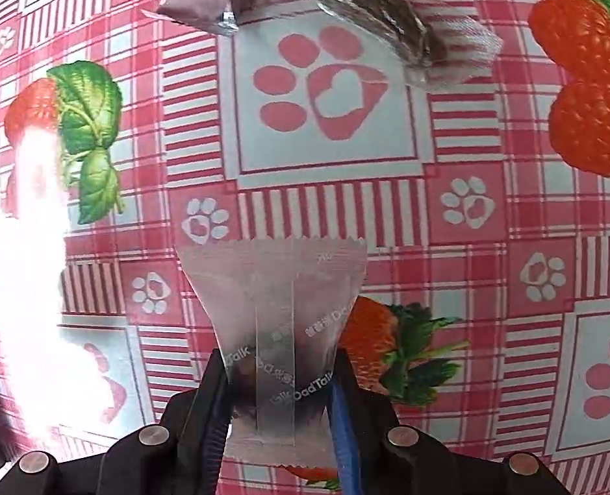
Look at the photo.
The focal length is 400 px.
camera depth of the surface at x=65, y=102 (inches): 7.7
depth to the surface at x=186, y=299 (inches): 7.7
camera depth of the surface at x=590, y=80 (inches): 5.8
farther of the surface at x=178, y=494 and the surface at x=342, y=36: surface at x=342, y=36
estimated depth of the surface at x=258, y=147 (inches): 7.1
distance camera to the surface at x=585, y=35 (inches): 5.7
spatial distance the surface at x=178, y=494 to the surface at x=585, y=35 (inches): 9.4
